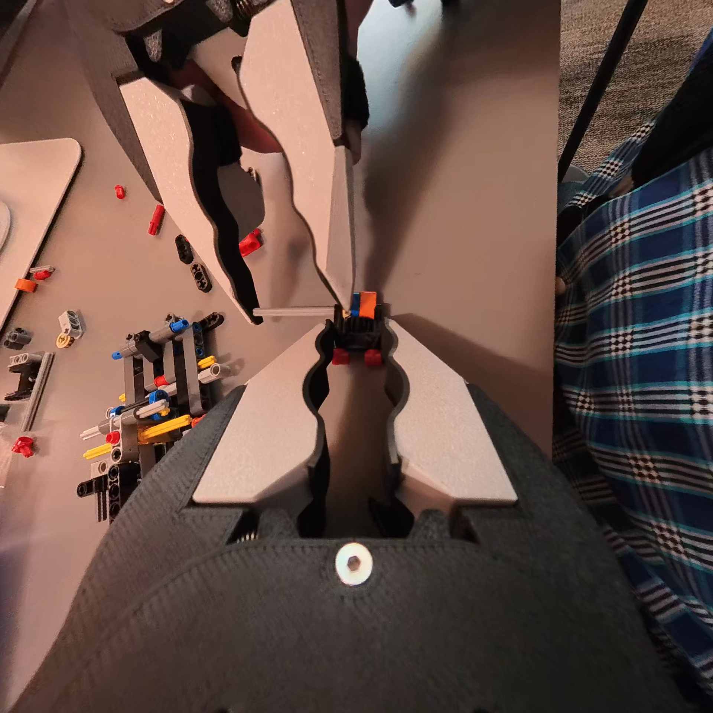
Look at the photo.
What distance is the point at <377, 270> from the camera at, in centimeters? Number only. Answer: 16.4
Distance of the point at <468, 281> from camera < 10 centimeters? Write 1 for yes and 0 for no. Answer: 0
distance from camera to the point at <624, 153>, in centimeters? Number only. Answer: 16.2
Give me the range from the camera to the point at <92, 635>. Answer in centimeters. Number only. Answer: 4.5
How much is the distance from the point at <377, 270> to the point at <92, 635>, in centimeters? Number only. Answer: 15.7
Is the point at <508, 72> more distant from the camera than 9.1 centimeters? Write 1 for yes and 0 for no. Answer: 1
